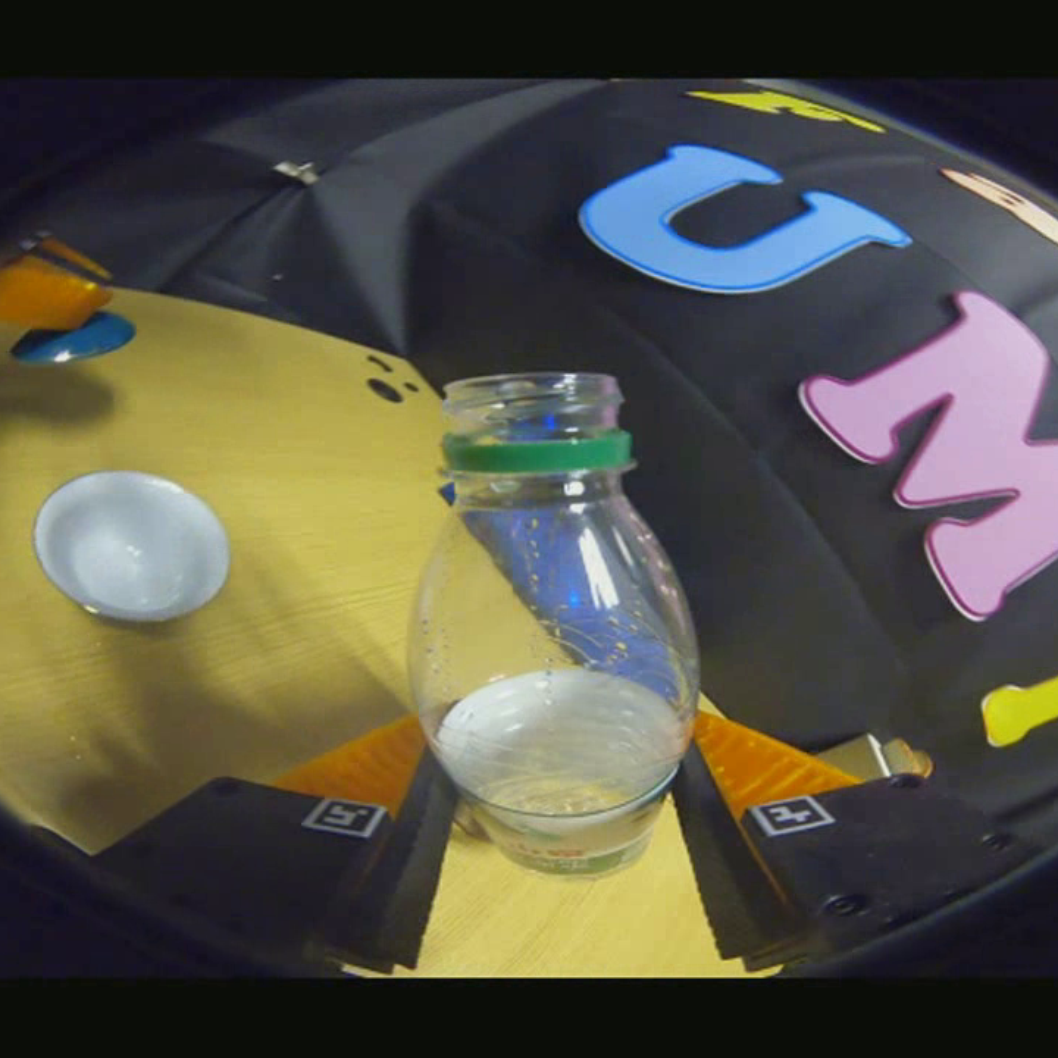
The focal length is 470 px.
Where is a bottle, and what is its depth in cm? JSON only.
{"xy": [550, 626], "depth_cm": 8.8}
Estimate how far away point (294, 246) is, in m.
0.419
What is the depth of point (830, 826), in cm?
6.2
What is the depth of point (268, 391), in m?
0.343
